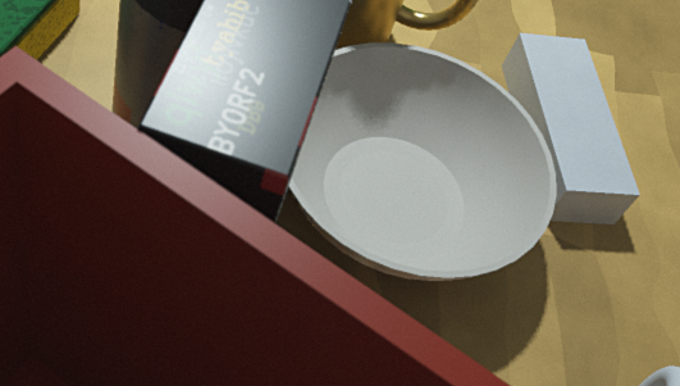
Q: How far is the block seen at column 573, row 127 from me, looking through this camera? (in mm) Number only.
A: 475
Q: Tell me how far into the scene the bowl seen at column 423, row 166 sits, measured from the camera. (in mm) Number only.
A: 467
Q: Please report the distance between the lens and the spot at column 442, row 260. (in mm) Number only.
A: 429
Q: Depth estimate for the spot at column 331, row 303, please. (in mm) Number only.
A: 216
